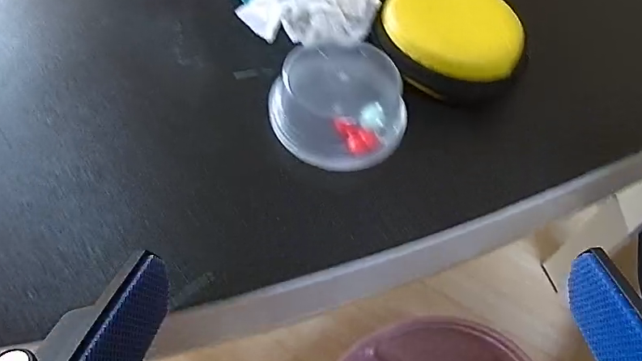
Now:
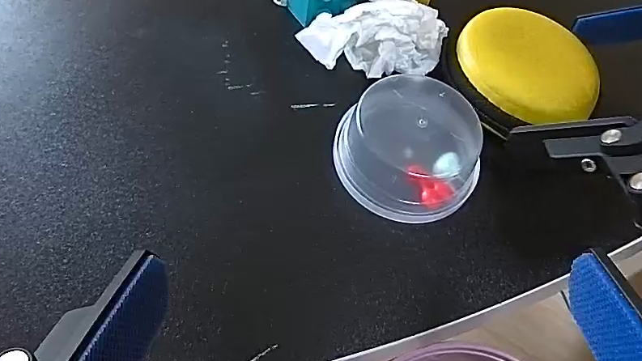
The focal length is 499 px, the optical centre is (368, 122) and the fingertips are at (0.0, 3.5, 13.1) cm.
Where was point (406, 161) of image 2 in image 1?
[334, 115]
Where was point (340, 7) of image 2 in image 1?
out of view
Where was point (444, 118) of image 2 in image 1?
[366, 75]
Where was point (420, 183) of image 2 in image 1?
[347, 133]
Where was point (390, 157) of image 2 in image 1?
[320, 112]
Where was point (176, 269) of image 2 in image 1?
[129, 216]
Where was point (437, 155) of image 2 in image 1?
[362, 108]
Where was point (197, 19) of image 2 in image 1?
[155, 7]
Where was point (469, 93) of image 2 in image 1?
[395, 53]
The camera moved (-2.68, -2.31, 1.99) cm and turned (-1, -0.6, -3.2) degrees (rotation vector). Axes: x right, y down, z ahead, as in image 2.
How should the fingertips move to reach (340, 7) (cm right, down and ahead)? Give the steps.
In image 1: out of view, so can't triangulate
Depth ≈ 23.7 cm
Right of the camera ≈ -1.4 cm
Down from the camera ≈ -5.6 cm
From the fingertips = (right, down, depth) − fingertips = (-1.4, -5.6, 23.7) − (0.0, 3.5, 13.1) = (-1.4, -9.1, 10.6) cm
Between the fingers? no
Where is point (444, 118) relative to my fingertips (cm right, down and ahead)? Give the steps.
In image 1: (366, 75)
Lens distortion: small
Without the rotation = (366, 75) rotated by (1, 0.6, 3.2) degrees = (374, 66)
Disparity in x = 374 − 444 = -70 px
Pixels from centre = 374 − 368 = 6 px
Depth = (focal length × move right − pixels from centre × move ahead) / disparity = (499 × (-2.68) − 6 × 1.99) / (-70) = (-1337.32 − 11.94) / (-70) = -1349.26 / (-70) = 19.3 cm
Right of the camera = (x − centre x) × depth / focal length = (444 − 368) × 19.3 / 499 = 2.9 cm
Down from the camera = (y − centre y) × depth / focal length = (118 − 122) × 19.3 / 499 = -0.2 cm
From the fingertips = (right, down, depth) − fingertips = (2.9, -0.2, 19.3) − (0.0, 3.5, 13.1) = (2.9, -3.7, 6.2) cm
Between the fingers? no
